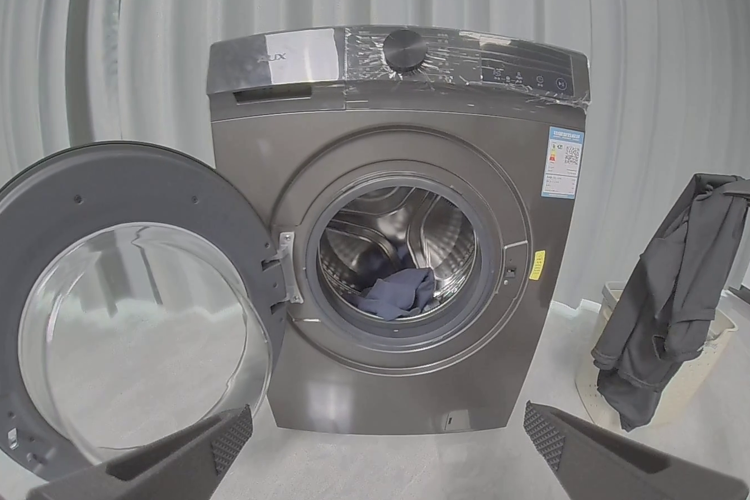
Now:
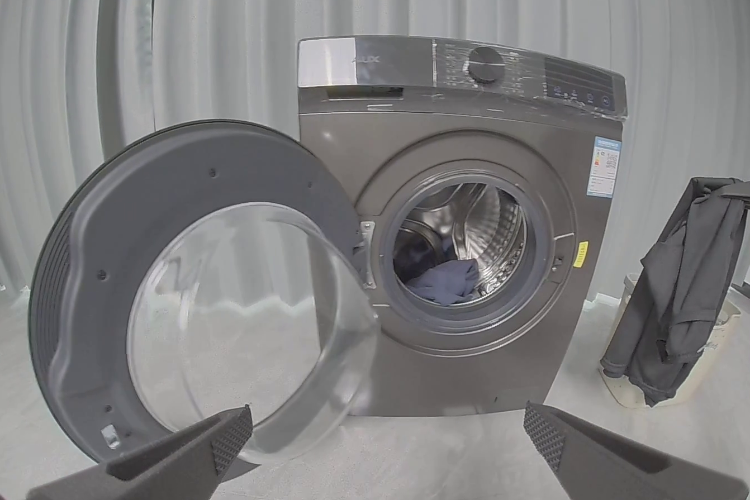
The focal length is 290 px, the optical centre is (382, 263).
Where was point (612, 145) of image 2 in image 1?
[572, 137]
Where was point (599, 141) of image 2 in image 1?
[555, 132]
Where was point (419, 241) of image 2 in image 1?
[377, 248]
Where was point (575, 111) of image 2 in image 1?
[521, 97]
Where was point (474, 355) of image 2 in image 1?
[420, 373]
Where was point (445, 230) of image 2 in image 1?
[401, 236]
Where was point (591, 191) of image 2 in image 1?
[546, 192]
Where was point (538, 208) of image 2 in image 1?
[481, 213]
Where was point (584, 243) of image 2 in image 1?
[540, 253]
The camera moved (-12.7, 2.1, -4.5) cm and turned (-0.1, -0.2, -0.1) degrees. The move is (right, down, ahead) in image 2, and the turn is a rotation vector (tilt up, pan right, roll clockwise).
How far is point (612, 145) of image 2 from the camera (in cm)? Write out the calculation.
In image 1: (572, 137)
Lens distortion: too large to triangulate
Estimated depth ≈ 42.8 cm
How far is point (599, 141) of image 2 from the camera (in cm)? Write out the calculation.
In image 1: (555, 132)
Lens distortion: too large to triangulate
Estimated depth ≈ 42.7 cm
